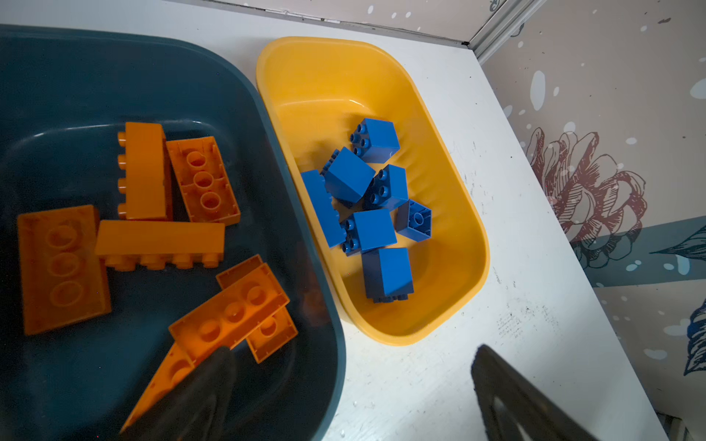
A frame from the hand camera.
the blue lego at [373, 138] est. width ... 0.052 metres
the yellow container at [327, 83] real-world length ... 0.244 metres
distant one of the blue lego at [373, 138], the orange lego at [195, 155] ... The blue lego
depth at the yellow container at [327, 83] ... 0.262 metres
